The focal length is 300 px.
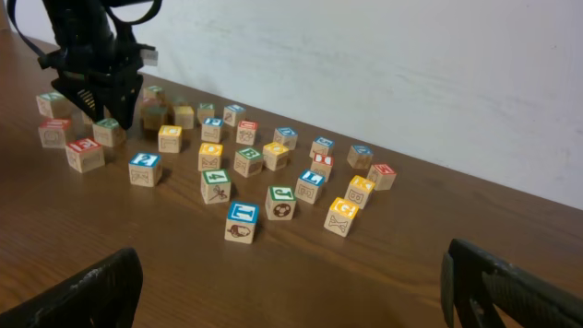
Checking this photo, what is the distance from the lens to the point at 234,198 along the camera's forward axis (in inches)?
15.20

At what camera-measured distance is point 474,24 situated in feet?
1.584

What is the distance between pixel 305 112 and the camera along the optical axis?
0.642 metres

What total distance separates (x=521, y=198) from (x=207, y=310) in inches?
22.92

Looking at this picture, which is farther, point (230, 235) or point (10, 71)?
point (10, 71)

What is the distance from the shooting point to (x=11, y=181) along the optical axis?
33.4cm

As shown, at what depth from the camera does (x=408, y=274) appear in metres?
0.335

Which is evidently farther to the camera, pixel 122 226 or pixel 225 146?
pixel 225 146

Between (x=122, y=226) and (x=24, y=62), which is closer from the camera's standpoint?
(x=122, y=226)

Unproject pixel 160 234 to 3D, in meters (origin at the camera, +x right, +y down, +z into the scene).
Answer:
(-0.137, 0.074, 0.312)

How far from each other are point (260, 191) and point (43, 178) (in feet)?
0.853

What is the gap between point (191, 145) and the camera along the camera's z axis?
0.477m

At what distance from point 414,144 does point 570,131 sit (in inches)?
9.63

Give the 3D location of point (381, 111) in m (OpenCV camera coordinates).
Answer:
(0.177, -0.104, 0.591)

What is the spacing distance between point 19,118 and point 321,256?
491 mm

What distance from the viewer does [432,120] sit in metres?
0.570

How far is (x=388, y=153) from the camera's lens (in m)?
0.602

